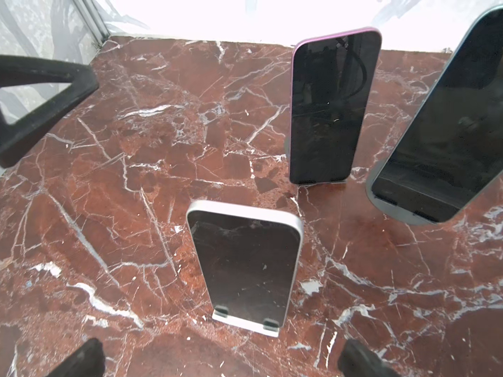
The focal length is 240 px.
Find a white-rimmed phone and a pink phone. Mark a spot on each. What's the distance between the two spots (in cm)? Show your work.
White-rimmed phone: pixel (246, 267), depth ≈ 17.0 cm
Pink phone: pixel (333, 106), depth ≈ 23.2 cm
Difference in the image plane ≈ 16.2 cm
Depth difference = 23.2 − 17.0 = 6.2 cm
Distance = √(difference in the image plane² + depth difference²) = √(16.2² + 6.2²) = 17.3 cm
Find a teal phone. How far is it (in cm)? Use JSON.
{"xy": [476, 110], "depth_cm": 17.2}
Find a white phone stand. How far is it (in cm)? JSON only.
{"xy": [243, 325], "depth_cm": 24.6}
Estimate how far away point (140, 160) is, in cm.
38.2
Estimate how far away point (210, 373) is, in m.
0.243
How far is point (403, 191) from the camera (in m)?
0.229
